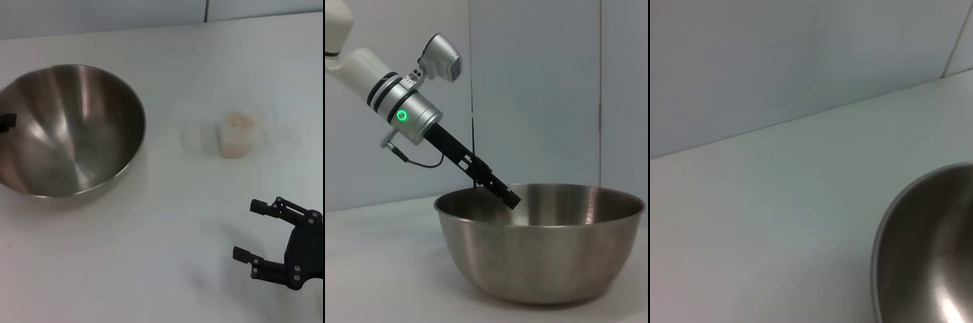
measured depth of the bowl at column 539, row 249: 36.3 centimeters
depth of the point at column 515, row 95: 89.9 centimeters
the point at column 332, row 35 observed depth: 49.4 centimeters
the point at column 469, row 109 observed depth: 103.8 centimeters
the point at column 400, row 46 distance from viewpoint: 90.4 centimeters
camera range to the point at column 528, row 161: 89.7 centimeters
true distance the point at column 332, row 35 to the bowl at column 539, row 249: 35.4 centimeters
camera-to-point at column 464, row 204 distance: 51.4 centimeters
